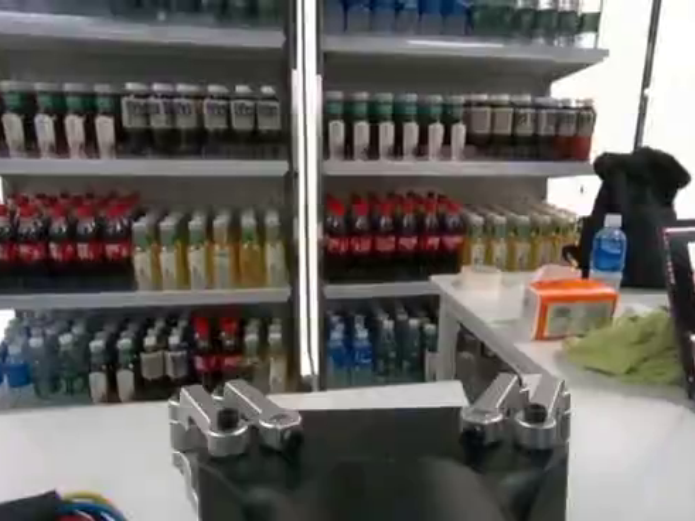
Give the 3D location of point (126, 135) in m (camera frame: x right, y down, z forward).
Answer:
(-0.609, -0.345, 1.301)

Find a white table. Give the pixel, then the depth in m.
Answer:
(26, 467), 0.478 m

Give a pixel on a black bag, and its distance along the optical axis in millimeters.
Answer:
[640, 200], 1192 millimeters

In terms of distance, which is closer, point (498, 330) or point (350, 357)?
point (498, 330)

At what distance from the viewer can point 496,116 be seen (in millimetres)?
1404

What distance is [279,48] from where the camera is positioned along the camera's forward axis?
1.31 m

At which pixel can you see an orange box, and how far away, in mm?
(572, 303), 821 mm

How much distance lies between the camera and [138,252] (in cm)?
130.5

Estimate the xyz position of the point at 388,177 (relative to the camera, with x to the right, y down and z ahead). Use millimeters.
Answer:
(147, -295, 1681)

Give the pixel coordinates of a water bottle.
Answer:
(607, 252)

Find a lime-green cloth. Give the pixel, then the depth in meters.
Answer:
(633, 347), 0.686 meters

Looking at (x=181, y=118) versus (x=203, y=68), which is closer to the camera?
(x=181, y=118)

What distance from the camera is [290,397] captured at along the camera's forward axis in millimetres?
623

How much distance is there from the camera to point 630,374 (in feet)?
2.24

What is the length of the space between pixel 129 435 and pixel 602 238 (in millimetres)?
914

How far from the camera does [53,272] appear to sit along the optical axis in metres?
1.30

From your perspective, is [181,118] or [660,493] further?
[181,118]

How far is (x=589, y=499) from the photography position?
44.0 cm

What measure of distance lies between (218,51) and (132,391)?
101.7cm

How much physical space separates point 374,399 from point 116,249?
38.45 inches

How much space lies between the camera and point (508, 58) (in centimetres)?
141.7

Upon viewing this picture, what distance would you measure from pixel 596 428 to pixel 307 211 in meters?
0.84
